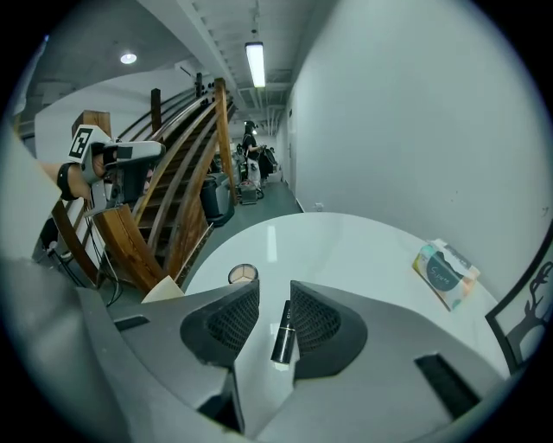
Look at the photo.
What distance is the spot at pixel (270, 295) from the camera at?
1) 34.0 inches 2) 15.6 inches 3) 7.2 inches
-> 3)
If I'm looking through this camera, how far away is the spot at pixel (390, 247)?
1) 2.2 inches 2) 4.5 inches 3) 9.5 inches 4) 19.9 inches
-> 3)
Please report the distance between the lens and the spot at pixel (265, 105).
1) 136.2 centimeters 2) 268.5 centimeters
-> 2)
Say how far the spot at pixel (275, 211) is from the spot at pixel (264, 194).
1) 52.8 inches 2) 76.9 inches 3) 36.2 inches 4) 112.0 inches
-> 3)
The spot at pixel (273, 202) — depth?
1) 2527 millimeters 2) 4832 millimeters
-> 1)
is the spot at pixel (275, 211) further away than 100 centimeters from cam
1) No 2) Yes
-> 2)
